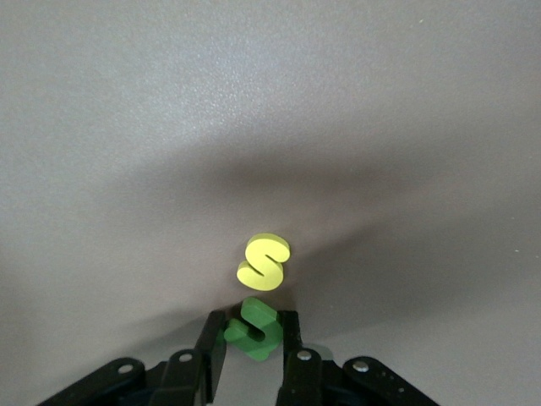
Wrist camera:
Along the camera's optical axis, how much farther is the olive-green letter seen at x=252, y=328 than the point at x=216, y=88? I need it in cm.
2.2 cm.
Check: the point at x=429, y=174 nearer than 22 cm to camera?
Yes.
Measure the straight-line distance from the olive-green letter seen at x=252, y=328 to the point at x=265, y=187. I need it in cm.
6.8 cm.
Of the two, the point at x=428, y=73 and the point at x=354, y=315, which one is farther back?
The point at x=354, y=315.
